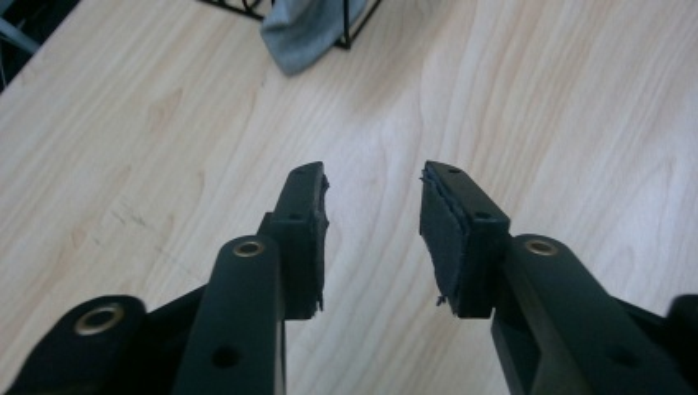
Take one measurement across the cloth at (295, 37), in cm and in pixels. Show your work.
Actual size ≈ 5.1 cm
Endpoints: (262, 37), (339, 37)
Size in pixels = 339 − 262 = 77 px
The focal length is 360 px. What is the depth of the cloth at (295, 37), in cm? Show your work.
Distance = focal length × actual size ÷ size in pixels = 360 × 5.1 ÷ 77 = 23.8 cm
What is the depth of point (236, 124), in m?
0.24
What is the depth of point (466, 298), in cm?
8.4
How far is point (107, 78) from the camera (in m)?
0.29
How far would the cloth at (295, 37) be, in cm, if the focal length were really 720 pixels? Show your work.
Distance = focal length × actual size ÷ size in pixels = 720 × 5.1 ÷ 77 = 47.7 cm
